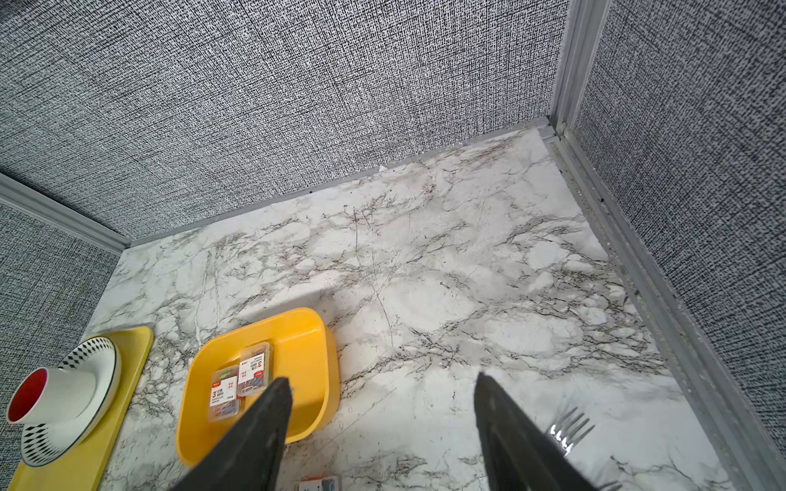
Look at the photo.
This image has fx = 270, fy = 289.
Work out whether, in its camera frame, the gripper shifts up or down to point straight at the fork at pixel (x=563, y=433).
down
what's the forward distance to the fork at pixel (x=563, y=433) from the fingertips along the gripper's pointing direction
roughly 0.132 m
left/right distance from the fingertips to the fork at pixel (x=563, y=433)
right 0.211 m
